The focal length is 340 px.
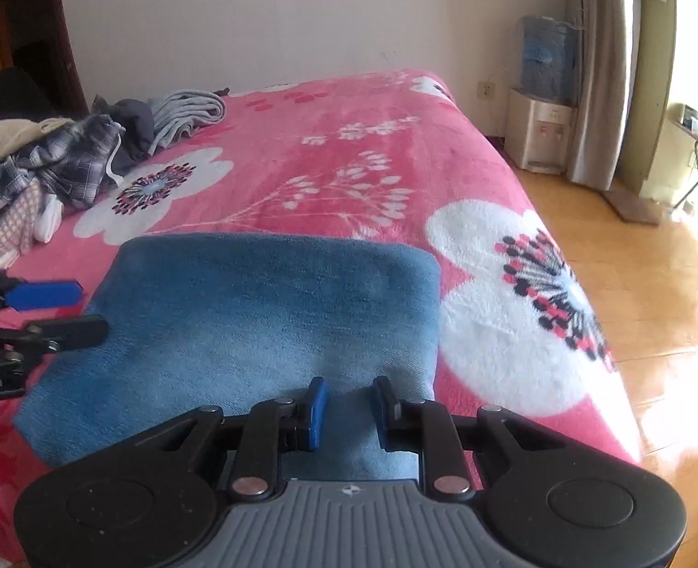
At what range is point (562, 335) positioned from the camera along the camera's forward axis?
18.7 cm

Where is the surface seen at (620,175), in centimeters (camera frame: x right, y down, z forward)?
(132.3, -55.7, 125.6)

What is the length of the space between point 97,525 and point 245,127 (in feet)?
2.06

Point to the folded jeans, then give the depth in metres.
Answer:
(261,320), 0.177 metres

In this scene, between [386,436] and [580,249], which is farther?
[580,249]

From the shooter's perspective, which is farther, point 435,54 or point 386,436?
point 435,54

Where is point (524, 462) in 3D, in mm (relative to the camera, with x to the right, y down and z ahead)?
(36, 36, 58)

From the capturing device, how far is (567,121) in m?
1.16

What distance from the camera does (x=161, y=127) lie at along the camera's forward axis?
0.53m

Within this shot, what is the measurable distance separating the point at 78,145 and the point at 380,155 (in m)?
0.45

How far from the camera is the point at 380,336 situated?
0.17m

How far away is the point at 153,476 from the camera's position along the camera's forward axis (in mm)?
52

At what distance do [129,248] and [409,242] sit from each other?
211 millimetres

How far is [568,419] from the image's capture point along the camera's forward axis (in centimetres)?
14.8

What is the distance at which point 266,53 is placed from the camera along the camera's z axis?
4.366ft

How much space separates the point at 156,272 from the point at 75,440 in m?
0.12

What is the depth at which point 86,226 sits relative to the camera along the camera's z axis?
1.238 feet

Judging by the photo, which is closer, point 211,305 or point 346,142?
point 211,305
